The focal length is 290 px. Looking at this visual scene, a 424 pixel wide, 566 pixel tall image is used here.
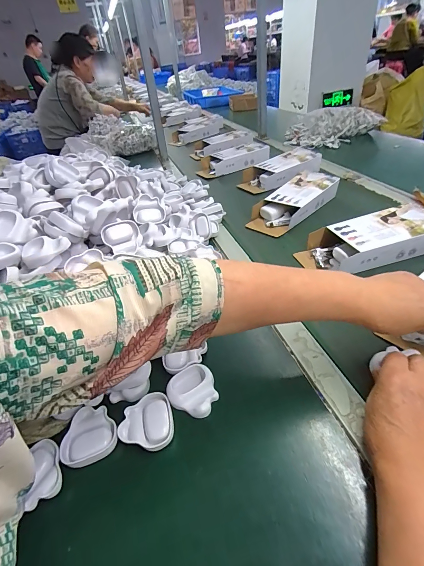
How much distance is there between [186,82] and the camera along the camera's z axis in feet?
7.697

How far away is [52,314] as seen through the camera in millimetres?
217

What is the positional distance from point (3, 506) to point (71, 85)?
1746mm

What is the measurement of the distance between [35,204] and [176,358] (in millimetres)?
344

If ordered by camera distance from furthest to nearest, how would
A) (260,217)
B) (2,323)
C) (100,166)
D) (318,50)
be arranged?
(318,50), (260,217), (100,166), (2,323)

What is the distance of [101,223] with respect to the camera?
46.6 cm

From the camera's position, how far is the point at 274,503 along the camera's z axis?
30.0 centimetres

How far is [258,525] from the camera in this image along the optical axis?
0.954ft

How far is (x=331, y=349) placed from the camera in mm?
416

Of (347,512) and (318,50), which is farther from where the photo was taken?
(318,50)

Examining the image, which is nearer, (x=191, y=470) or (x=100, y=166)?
(x=191, y=470)

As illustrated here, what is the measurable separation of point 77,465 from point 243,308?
0.256 metres

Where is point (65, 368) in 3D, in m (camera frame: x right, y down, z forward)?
(-0.111, 0.064, 0.223)

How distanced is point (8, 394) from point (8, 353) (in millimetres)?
30

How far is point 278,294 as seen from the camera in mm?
301

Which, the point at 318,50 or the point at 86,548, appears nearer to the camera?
the point at 86,548

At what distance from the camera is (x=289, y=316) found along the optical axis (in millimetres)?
316

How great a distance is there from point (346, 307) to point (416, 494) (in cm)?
15.4

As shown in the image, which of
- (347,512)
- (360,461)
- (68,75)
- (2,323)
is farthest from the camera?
(68,75)

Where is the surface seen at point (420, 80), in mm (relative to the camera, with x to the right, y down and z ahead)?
(1492, -1461, 2093)

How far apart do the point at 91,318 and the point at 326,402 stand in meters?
0.286

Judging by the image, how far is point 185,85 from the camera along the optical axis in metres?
2.369

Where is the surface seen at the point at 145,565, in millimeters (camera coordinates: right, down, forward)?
(-61, 254, 281)
